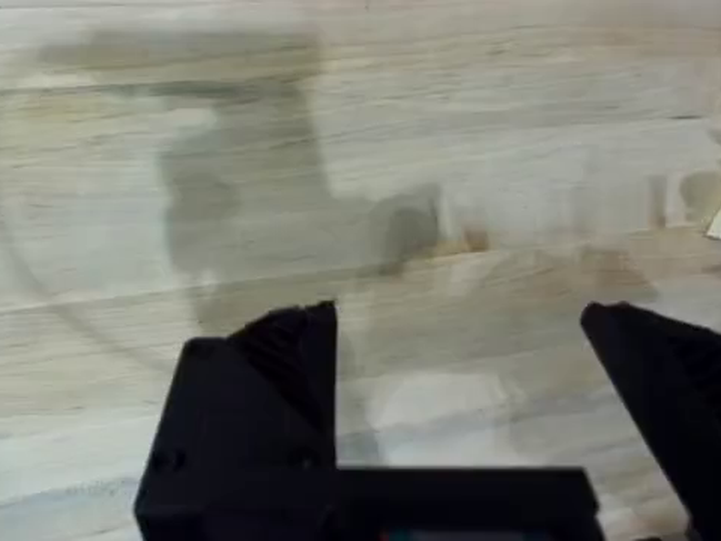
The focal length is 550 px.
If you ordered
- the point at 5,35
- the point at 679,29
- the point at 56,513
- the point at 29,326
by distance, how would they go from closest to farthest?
the point at 5,35, the point at 29,326, the point at 56,513, the point at 679,29

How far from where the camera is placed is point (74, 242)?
1.163 feet

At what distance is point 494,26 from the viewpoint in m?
0.397

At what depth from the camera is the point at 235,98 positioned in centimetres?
36.1

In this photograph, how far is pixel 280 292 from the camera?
40.0cm

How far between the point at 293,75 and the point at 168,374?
0.750 feet

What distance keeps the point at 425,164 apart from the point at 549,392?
23.3 centimetres

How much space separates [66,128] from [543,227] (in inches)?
13.88

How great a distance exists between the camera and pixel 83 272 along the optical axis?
0.360 meters

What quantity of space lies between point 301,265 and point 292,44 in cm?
15.1

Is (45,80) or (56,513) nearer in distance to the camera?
(45,80)

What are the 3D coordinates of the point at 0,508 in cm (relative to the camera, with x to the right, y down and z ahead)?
(-25.9, 17.1, 38.1)

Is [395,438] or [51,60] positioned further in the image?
[395,438]

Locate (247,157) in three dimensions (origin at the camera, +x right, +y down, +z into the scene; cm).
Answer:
(-7.8, -7.7, 37.2)

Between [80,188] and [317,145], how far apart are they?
0.523 ft

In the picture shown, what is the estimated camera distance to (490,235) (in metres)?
0.434

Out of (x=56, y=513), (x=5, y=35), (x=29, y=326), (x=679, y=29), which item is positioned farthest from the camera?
(x=679, y=29)

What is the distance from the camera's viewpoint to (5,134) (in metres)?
0.330

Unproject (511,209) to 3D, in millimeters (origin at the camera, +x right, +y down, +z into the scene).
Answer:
(118, -48, 434)

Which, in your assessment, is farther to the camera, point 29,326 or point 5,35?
point 29,326

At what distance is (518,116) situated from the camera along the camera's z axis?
0.418m

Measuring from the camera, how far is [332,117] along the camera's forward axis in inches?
14.99

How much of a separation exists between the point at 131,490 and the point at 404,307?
0.818ft
